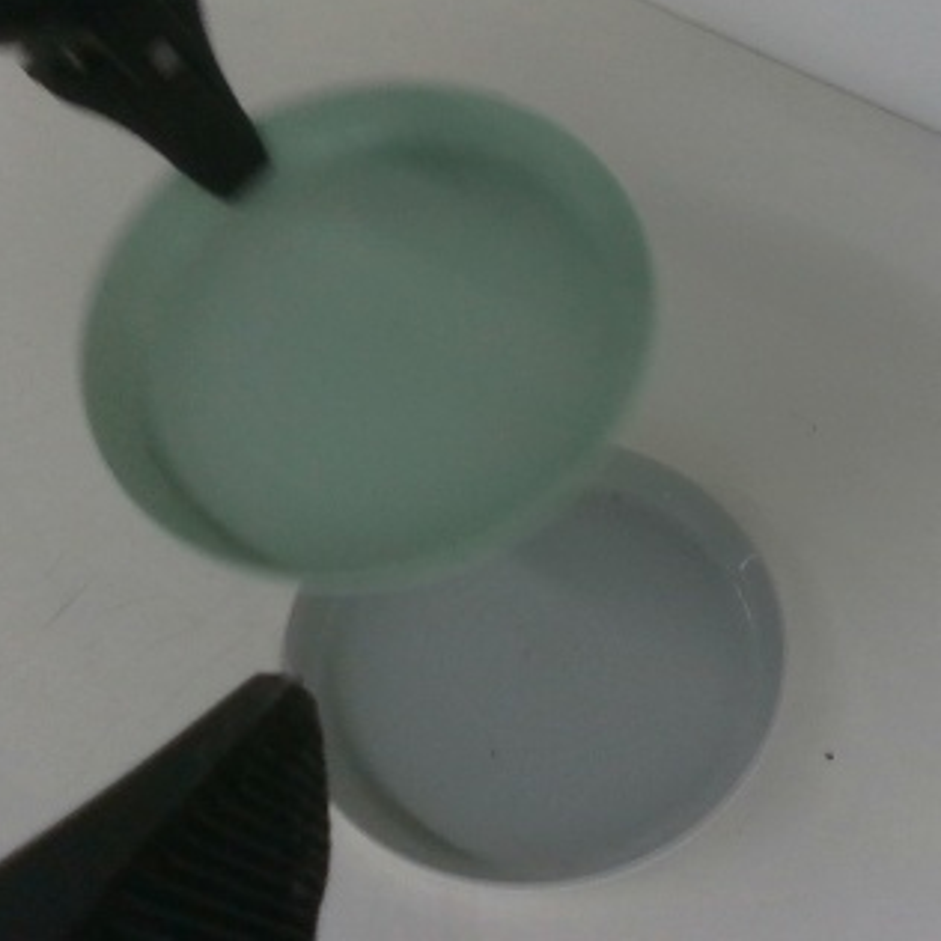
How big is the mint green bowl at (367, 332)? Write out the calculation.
Real size ≈ 18.1 cm
Edges: (132, 497), (615, 185)
Size in pixels = √((615 − 132)² + (497 − 185)²) = 575 px
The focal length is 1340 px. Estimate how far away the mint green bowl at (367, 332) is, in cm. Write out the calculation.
Depth = focal length × real size / size in pixels = 1340 × 18.1 / 575 = 42.2 cm
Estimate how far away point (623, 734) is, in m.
0.498
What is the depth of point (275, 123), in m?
0.463
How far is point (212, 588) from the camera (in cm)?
53.9
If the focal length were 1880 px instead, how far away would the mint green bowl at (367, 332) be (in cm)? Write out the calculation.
Depth = focal length × real size / size in pixels = 1880 × 18.1 / 575 = 59.2 cm
